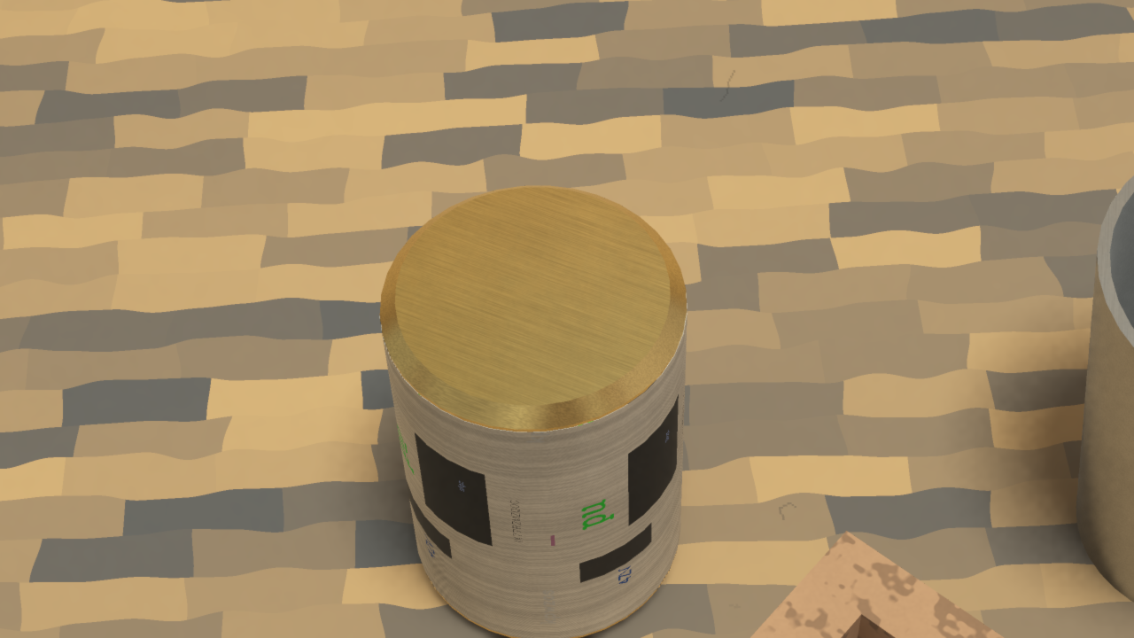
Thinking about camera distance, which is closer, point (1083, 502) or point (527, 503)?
point (527, 503)

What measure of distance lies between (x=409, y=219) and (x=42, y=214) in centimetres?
11.7

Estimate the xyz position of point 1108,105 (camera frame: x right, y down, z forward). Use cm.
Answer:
(17.6, -7.0, 67.6)

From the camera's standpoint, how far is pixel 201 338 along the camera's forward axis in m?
0.629

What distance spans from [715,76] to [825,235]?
0.075m

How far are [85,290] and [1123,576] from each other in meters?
0.319

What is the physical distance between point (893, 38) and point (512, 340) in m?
0.261

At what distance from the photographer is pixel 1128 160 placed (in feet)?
2.171

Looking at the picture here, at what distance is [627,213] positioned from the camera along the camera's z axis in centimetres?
51.2

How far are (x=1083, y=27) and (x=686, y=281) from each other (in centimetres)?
17.3

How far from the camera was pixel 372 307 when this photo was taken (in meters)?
0.635

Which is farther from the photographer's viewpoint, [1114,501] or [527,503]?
[1114,501]

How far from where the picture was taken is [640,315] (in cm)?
49.2

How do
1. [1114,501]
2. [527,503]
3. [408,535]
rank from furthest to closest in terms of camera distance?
[408,535], [1114,501], [527,503]

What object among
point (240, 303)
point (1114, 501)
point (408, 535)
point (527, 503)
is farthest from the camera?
point (240, 303)

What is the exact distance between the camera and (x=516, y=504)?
505 mm

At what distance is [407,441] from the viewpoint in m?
0.517

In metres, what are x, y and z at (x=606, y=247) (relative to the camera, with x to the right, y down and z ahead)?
(0.010, -0.017, 0.505)

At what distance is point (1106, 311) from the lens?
49.0 centimetres

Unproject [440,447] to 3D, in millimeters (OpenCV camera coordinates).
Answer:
(-30, 31, 498)

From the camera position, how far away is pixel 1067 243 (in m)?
0.642

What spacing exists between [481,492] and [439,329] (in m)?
0.043
